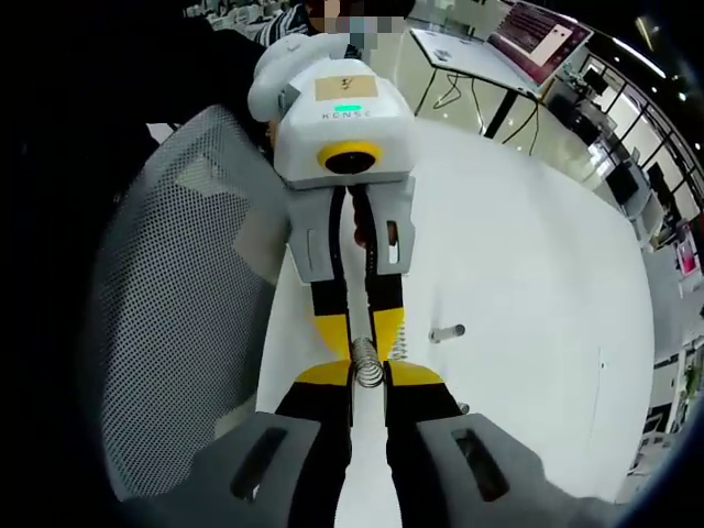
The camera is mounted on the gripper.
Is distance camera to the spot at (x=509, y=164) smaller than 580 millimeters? Yes.
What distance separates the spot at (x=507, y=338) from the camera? 248 millimeters.
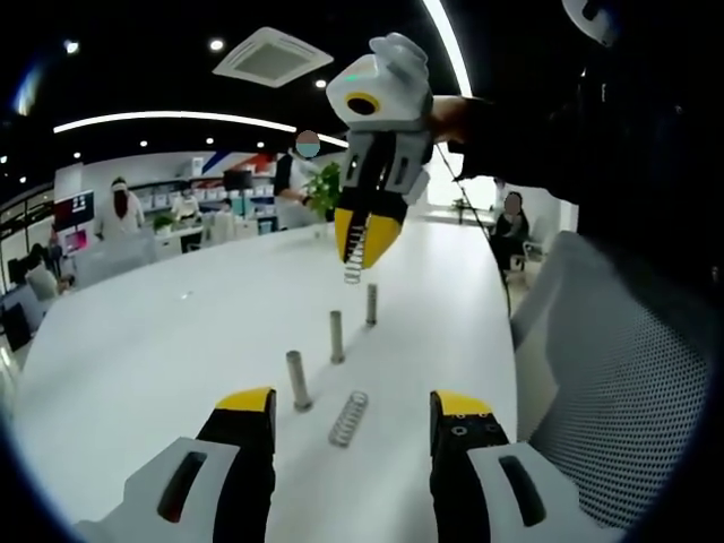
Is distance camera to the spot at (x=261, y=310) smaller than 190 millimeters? No.
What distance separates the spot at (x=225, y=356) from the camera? 246 millimeters.
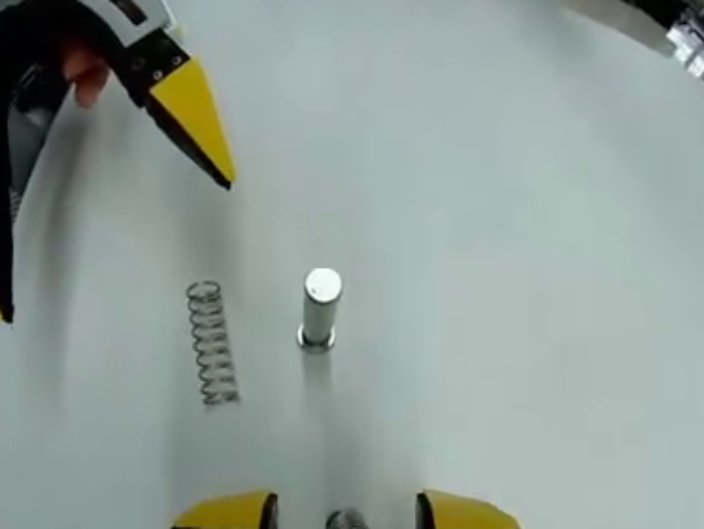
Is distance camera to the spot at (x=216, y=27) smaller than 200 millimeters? No.
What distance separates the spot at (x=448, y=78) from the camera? 274 millimeters.
